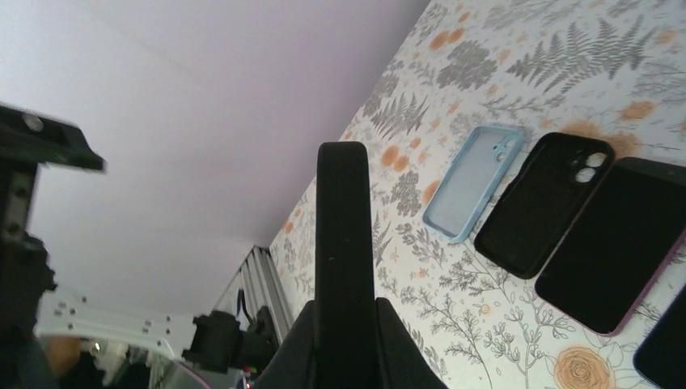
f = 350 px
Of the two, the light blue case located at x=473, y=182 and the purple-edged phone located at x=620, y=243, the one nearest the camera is the purple-edged phone.
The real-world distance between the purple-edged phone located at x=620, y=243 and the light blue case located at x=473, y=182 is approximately 172 millimetres.
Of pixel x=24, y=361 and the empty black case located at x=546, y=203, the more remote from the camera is the empty black case located at x=546, y=203.
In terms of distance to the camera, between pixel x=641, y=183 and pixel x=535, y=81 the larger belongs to pixel x=535, y=81.
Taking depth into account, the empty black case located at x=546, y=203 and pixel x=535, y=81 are 173 millimetres apart.
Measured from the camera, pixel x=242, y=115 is 736 millimetres away.
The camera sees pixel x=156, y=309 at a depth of 854 millimetres.
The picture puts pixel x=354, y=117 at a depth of 763 millimetres.
